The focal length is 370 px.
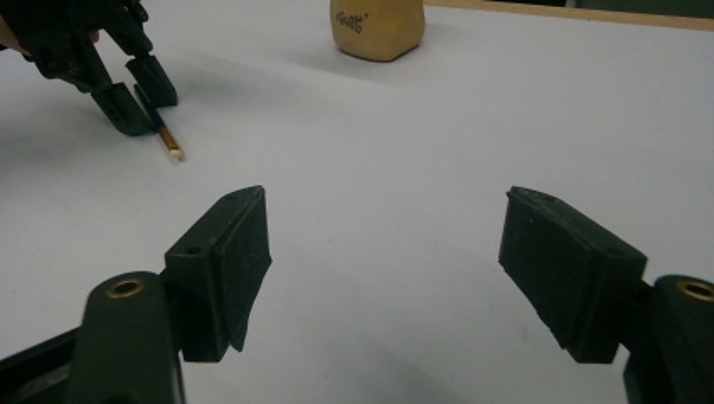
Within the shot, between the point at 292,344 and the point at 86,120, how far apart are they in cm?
28.2

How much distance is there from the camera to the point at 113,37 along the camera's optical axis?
0.268m

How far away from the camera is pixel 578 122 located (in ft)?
0.744

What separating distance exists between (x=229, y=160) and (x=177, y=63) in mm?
197

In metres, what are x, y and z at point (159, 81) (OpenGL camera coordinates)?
(-0.157, 0.095, -0.289)

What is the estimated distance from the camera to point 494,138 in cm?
22.5

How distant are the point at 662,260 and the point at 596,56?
0.657ft

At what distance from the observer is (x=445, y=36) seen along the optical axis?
344 millimetres

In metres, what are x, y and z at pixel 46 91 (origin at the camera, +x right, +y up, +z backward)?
(-0.301, 0.107, -0.353)

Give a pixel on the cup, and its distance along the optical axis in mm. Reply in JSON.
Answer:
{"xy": [376, 27], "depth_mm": 292}

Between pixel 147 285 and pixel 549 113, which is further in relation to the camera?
pixel 549 113

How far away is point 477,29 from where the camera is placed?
1.142 ft

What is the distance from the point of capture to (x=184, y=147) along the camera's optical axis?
25.6cm

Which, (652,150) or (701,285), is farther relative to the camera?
(652,150)

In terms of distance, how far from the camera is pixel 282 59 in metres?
0.348

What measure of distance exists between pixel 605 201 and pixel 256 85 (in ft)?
0.879

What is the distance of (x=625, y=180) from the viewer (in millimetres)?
187

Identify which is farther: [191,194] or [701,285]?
[191,194]
